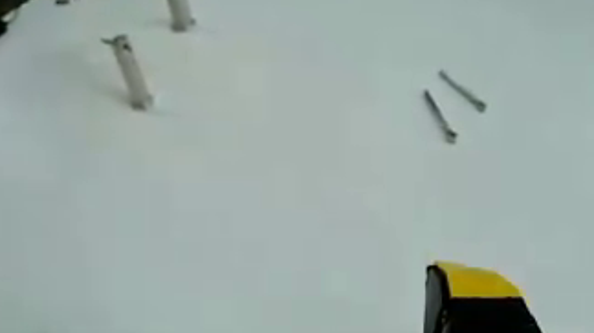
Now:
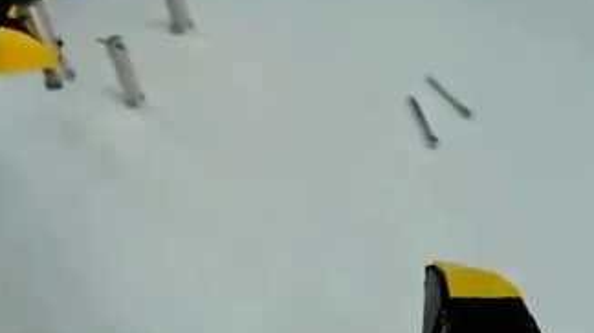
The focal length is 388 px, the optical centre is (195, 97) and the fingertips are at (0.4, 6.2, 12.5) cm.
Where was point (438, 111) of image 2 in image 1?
[452, 105]
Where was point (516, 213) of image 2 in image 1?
[529, 205]
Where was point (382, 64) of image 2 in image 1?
[385, 60]
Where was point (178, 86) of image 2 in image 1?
[182, 84]
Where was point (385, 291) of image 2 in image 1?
[390, 290]
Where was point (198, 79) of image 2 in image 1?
[205, 77]
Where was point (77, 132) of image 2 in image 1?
[79, 132]
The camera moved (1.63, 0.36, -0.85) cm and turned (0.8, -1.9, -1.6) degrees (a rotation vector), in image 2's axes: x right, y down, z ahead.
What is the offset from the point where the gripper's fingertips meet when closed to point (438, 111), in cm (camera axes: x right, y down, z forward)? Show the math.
Same point in image 1: (452, 105)
Lens distortion: too large to triangulate
Depth ~ 23.6 cm
Right of the camera ~ 17.2 cm
Down from the camera ~ 1.0 cm
From the fingertips = (right, down, depth) - fingertips = (17.2, 1.0, 23.6) - (0.4, 6.2, 12.5) = (16.8, -5.2, 11.1) cm
Between the fingers? no
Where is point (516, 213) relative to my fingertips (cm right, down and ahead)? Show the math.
Same point in image 1: (529, 205)
Lens distortion: too large to triangulate
Depth ~ 15.6 cm
Right of the camera ~ 18.2 cm
Down from the camera ~ 6.6 cm
From the fingertips = (right, down, depth) - fingertips = (18.2, 6.6, 15.6) - (0.4, 6.2, 12.5) = (17.8, 0.4, 3.1) cm
Between the fingers? no
